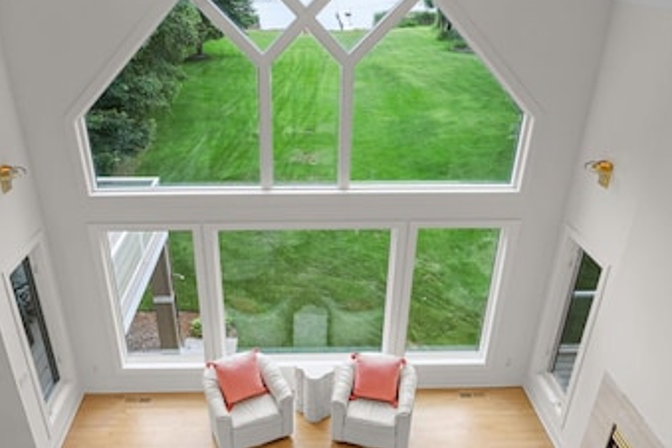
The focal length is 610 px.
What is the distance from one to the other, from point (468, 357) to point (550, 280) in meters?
1.30

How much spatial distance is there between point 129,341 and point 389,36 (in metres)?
4.29

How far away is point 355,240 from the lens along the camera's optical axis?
633 cm

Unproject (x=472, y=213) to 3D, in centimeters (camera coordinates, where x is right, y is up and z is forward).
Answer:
(135, 10, 616)

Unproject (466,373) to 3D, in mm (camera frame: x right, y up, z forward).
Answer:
(1482, -1728, 6972)

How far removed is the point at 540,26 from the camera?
17.6ft

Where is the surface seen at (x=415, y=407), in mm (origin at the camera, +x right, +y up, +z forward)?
(868, -2054, 6721)

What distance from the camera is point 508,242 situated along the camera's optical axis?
633 cm

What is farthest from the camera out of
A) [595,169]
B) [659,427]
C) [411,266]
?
[411,266]

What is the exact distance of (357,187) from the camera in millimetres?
6037

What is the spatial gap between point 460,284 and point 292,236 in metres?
1.95

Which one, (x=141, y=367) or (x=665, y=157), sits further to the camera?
(x=141, y=367)

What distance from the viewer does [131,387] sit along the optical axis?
6723 mm

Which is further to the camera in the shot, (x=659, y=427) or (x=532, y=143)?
(x=532, y=143)

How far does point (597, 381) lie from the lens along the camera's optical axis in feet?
17.4

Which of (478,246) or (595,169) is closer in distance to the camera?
(595,169)

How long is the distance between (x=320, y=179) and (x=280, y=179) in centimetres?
39

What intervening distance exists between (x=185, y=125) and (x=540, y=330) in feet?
14.2

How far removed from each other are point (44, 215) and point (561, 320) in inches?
213

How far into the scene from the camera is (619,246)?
5.15 meters

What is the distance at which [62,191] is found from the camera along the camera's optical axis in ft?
18.6

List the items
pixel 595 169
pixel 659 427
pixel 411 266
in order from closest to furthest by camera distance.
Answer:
pixel 659 427, pixel 595 169, pixel 411 266

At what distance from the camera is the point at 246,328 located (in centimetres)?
677
